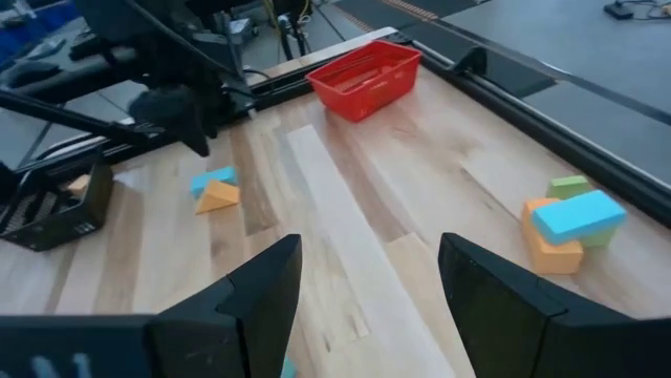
> From the camera's view, does putting your hand on the left side of the orange block at (x=220, y=195) and pushing move the orange block at (x=220, y=195) toward the green block at (x=569, y=187)?
Yes
> Would the orange block at (x=220, y=195) have to shift left in the image to move horizontally toward the cyan cube at (x=585, y=214)?
No
> If someone crossed the cyan cube at (x=585, y=214) over to the gripper's opposite side, would it move left or right as seen by the camera?
Left
